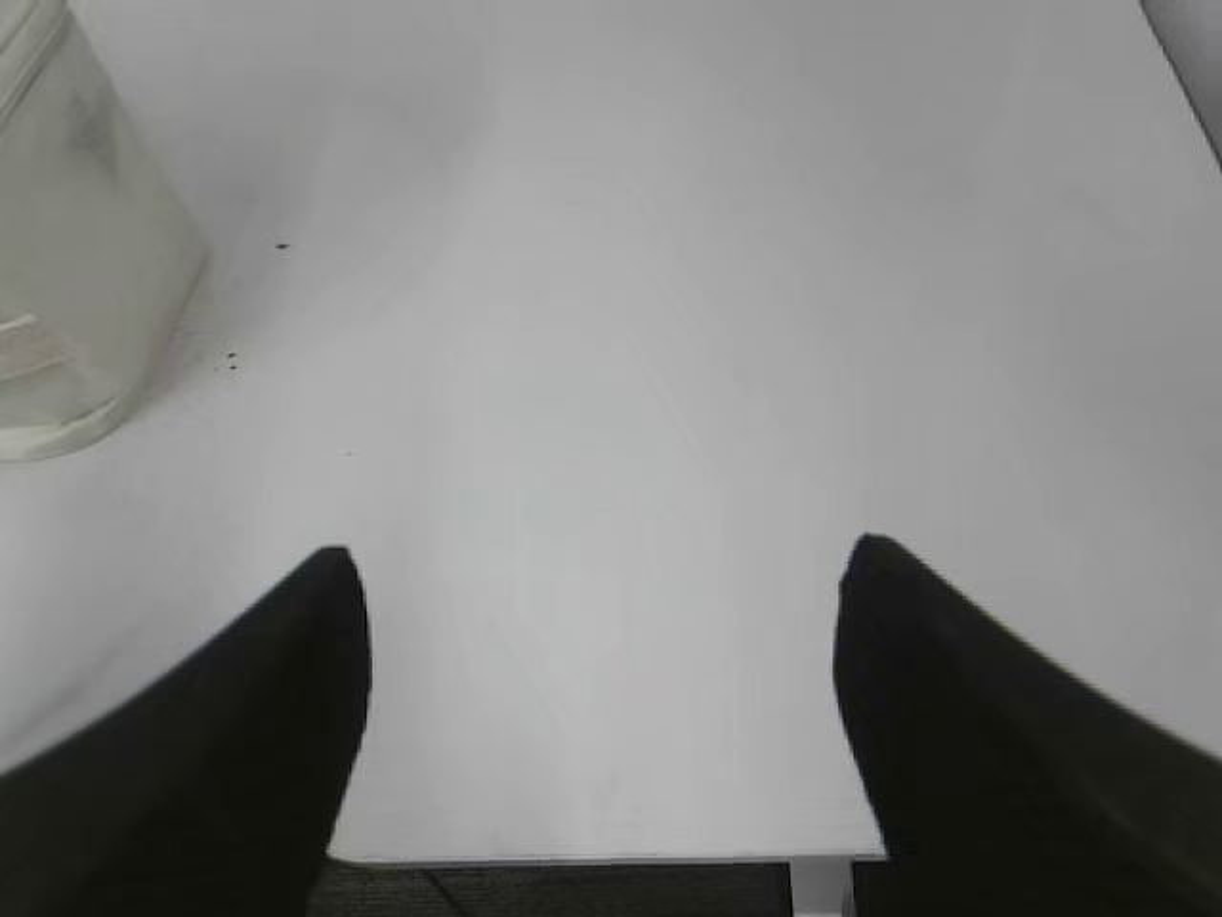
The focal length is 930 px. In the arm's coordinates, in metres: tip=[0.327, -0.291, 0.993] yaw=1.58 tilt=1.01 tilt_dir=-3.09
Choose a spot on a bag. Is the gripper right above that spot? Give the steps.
Bag: at (69, 251)
Spot straight below the gripper: (640, 876)
Offset right in the image ≈ -0.197 m
Offset up in the image ≈ 0.198 m
Image right, in the arm's axes = (cos(yaw), sin(yaw)) = (cos(1.58), sin(1.58)) = (-0.009, 1.000)
Image up, in the arm's axes = (-sin(yaw), cos(yaw)) = (-1.000, -0.009)
Move = offset right × image right + offset up × image up = -0.197 × (-0.009, 1.000) + 0.198 × (-1.000, -0.009) = (-0.196, -0.199) m
New position = tip + move = (0.327, -0.291) + (-0.196, -0.199) = (0.131, -0.490) m
Length of the move = √((-0.196)² + (-0.199)²) = 0.279 m
Lined up (within 0.02 m)? 0.279 ≥ 0.02, so no
